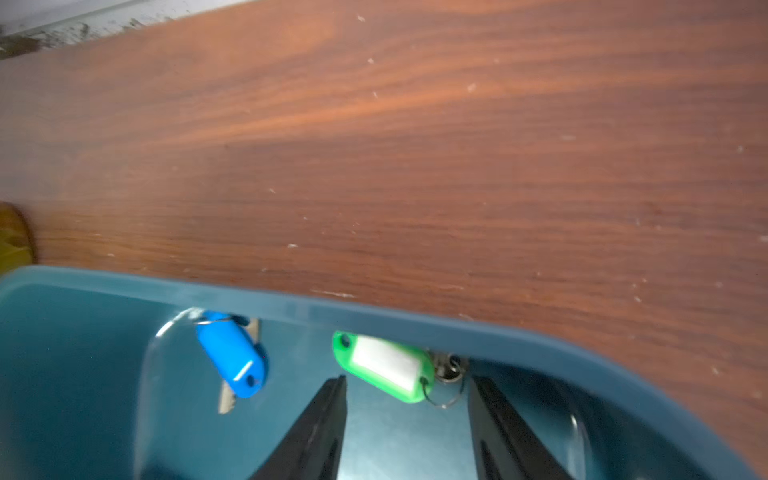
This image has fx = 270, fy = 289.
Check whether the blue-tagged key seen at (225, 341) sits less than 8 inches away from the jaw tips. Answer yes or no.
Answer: yes
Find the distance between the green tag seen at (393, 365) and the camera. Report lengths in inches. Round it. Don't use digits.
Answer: four inches
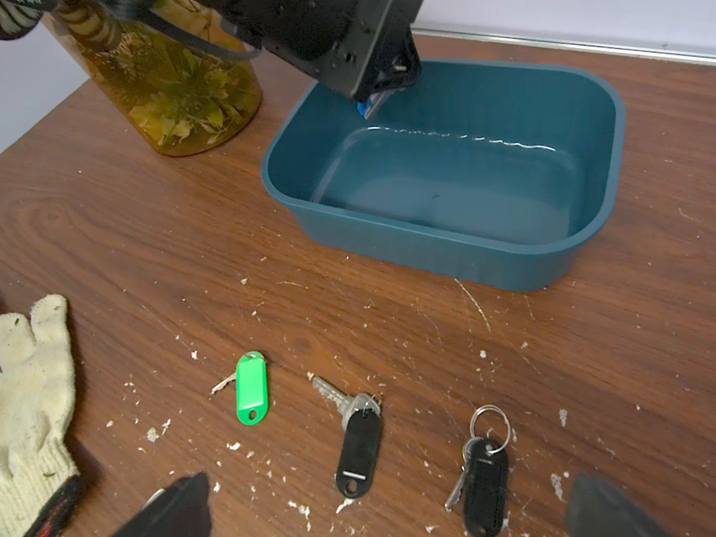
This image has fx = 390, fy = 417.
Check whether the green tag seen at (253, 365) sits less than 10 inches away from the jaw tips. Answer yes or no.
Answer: yes
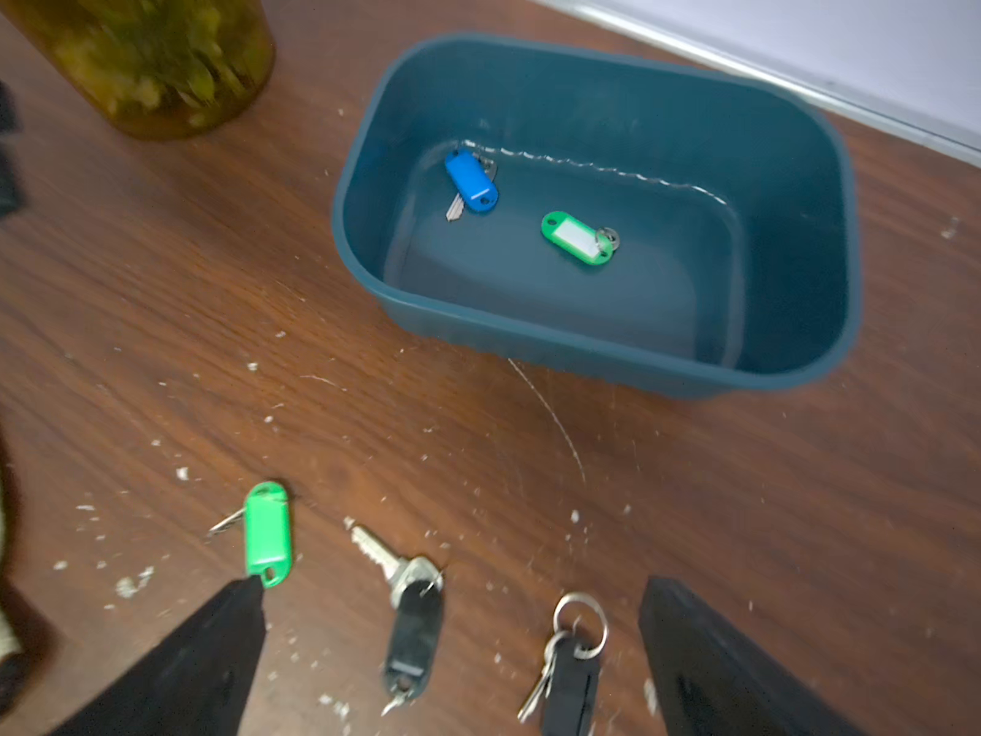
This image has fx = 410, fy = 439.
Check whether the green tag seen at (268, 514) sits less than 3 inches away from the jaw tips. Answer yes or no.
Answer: no
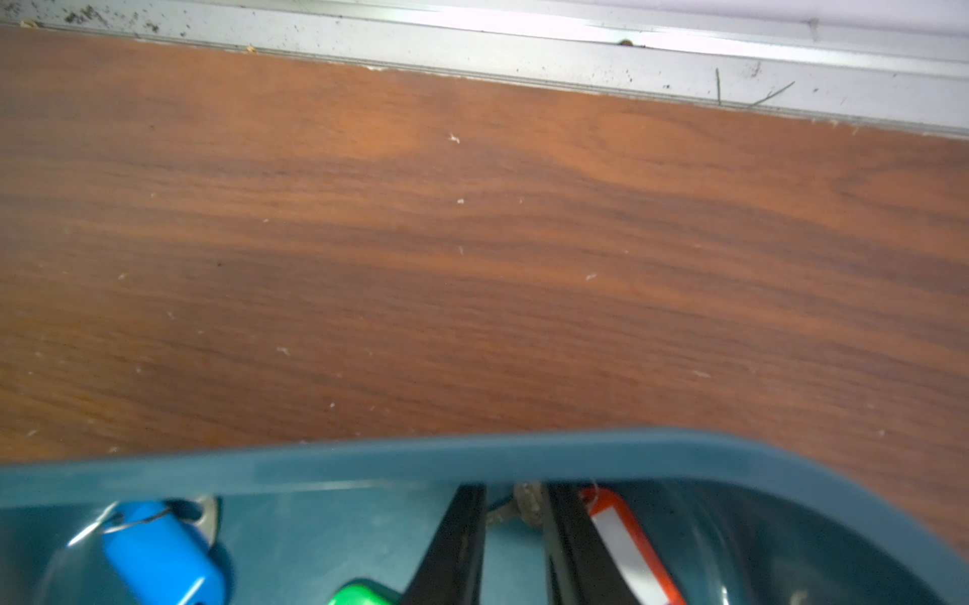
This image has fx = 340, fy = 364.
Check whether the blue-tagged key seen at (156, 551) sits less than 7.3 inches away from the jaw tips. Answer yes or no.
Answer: yes
